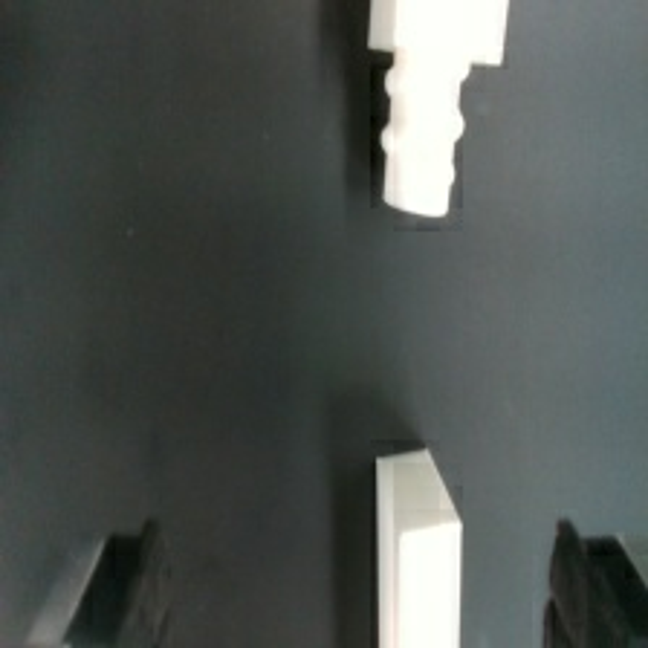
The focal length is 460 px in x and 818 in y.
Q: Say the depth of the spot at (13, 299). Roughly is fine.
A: roughly 0.14 m
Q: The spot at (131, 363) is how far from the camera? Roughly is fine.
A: roughly 0.15 m
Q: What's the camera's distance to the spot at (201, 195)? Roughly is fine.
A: roughly 0.15 m
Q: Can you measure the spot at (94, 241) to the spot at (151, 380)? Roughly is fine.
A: roughly 0.03 m
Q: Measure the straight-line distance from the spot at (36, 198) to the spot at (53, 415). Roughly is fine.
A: roughly 0.04 m
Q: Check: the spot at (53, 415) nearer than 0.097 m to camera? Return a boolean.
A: false
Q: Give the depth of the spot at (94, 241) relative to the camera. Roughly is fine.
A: roughly 0.14 m
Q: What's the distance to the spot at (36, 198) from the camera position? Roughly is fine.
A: roughly 0.14 m
